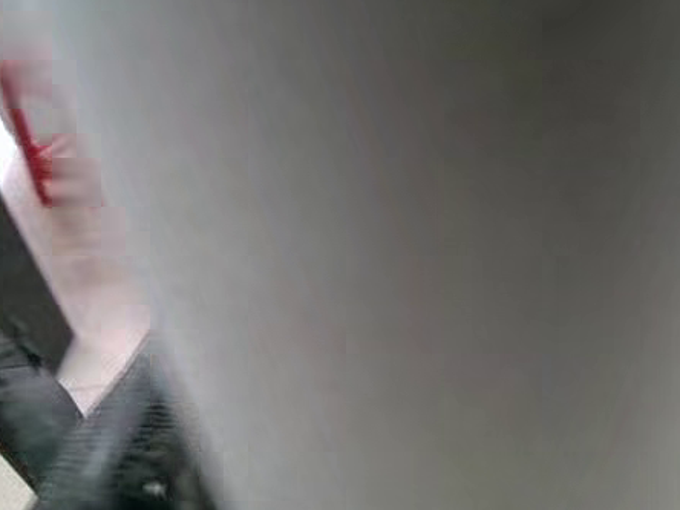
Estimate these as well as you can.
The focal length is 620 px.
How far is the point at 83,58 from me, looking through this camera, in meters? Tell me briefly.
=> Roughly 0.048 meters.
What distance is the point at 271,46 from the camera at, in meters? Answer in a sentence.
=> The camera is 0.040 meters from the point at 271,46.
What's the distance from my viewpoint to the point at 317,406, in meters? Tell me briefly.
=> About 0.056 meters.
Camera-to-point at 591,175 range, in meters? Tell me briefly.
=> Estimated at 0.042 meters.
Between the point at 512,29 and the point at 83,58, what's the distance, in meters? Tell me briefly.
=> Somewhere around 0.032 meters.
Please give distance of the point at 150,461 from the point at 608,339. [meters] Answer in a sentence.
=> My estimate is 0.045 meters.
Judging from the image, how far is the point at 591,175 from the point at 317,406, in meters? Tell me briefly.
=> Roughly 0.030 meters in a straight line.
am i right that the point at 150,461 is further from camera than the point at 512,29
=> Yes
